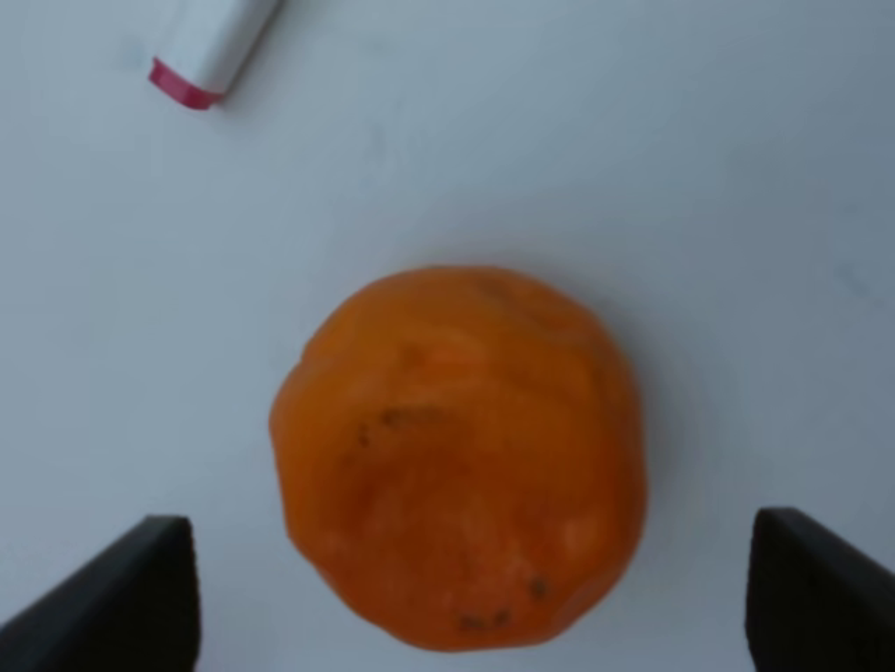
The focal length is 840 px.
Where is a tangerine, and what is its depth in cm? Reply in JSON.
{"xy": [462, 455], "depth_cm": 14.3}
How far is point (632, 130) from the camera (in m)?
0.176
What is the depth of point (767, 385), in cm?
18.7
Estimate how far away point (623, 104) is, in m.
0.175
